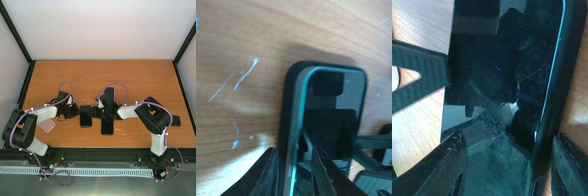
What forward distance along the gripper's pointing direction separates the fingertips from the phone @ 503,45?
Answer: 2.4 cm
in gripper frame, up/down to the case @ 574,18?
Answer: Up: 5.2 cm
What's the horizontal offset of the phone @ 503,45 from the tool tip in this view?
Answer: Left: 0.4 cm
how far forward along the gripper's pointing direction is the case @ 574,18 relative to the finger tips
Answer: 0.9 cm
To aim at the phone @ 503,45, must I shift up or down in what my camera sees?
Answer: Up
